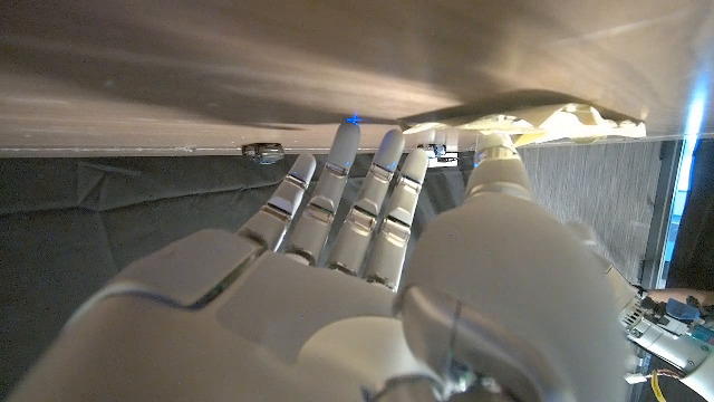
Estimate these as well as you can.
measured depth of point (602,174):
1.52 meters.
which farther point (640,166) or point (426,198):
Point (640,166).
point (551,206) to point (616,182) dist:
0.33 meters.
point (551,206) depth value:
1.70 meters.
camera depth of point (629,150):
1.44 meters.
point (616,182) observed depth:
1.48 meters.
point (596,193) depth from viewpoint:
1.54 meters.
